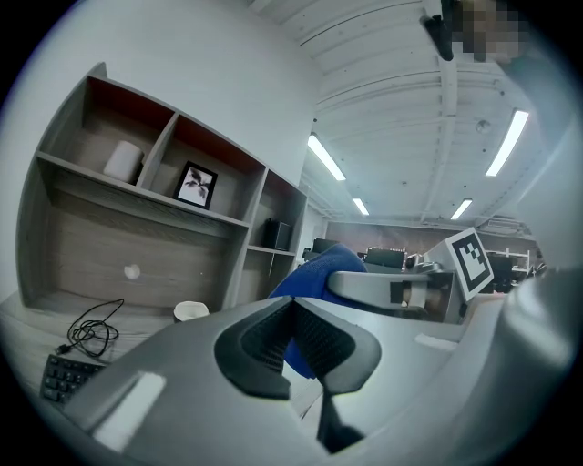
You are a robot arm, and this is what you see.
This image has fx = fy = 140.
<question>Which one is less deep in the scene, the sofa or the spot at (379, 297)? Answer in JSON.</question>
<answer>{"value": null}</answer>
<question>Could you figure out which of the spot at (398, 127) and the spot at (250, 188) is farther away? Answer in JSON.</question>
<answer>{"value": "spot at (398, 127)"}</answer>
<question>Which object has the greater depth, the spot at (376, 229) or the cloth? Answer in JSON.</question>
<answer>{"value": "spot at (376, 229)"}</answer>
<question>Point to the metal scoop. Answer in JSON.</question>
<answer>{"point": null}</answer>
